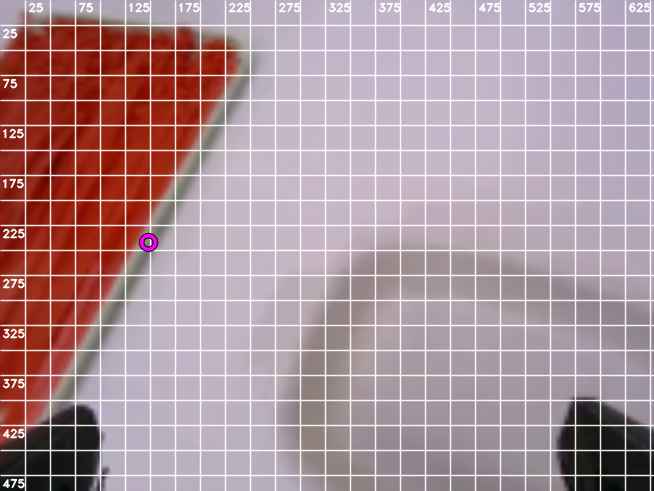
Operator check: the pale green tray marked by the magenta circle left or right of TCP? left
